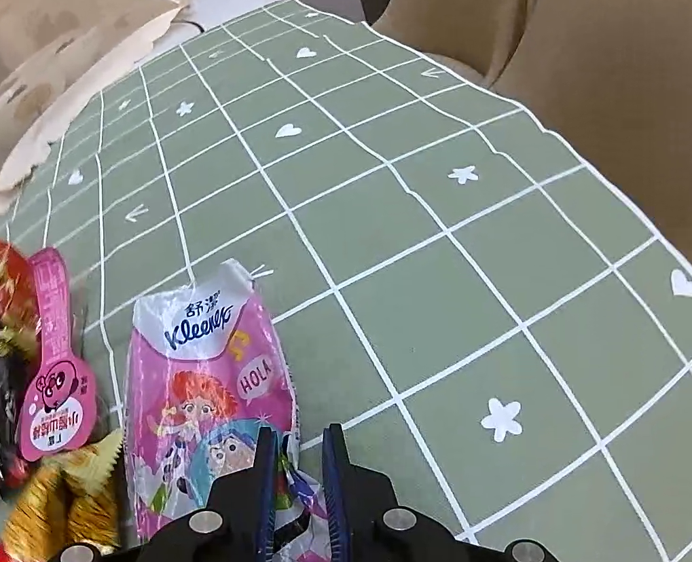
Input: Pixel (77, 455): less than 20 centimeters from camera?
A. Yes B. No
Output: A. Yes
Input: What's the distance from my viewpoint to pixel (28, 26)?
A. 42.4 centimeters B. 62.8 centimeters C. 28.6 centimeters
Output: A. 42.4 centimeters
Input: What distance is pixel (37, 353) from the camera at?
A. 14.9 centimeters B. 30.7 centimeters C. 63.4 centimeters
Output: A. 14.9 centimeters
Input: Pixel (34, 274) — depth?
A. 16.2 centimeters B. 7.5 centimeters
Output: A. 16.2 centimeters
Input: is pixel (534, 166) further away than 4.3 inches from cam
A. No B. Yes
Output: B. Yes
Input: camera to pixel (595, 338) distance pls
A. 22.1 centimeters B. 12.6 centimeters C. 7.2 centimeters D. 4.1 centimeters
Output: B. 12.6 centimeters
